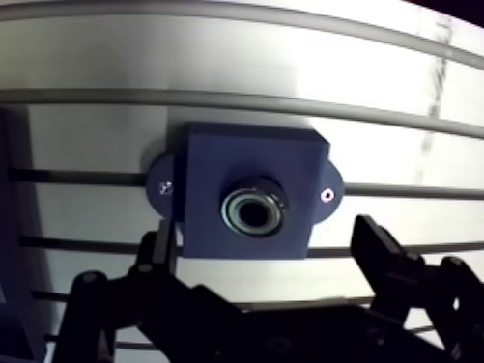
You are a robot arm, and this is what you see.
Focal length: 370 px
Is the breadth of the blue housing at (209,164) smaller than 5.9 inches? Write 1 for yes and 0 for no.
1
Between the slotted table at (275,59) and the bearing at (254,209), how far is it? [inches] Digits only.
3.2
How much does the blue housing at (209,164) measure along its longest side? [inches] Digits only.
4.7
